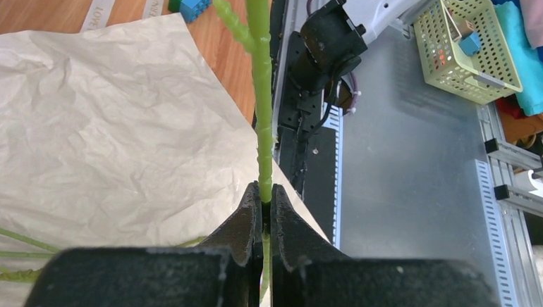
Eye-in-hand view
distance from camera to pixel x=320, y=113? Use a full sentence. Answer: Pixel x=320, y=113 is at a depth of 0.508m.
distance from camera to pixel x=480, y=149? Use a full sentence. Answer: Pixel x=480, y=149 is at a depth of 0.661m.
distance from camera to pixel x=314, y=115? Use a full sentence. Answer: Pixel x=314, y=115 is at a depth of 0.500m.
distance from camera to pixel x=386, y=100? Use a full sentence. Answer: Pixel x=386, y=100 is at a depth of 0.599m.
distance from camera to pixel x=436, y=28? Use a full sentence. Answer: Pixel x=436, y=28 is at a depth of 0.661m.
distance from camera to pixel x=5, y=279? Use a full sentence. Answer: Pixel x=5, y=279 is at a depth of 0.272m.
